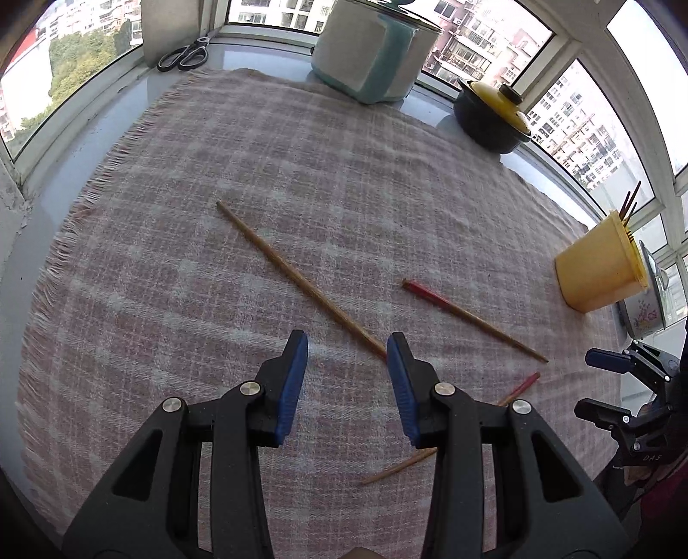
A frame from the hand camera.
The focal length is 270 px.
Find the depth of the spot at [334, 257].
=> 204 mm
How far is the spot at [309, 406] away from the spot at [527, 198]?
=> 469 mm
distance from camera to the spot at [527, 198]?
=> 380 mm
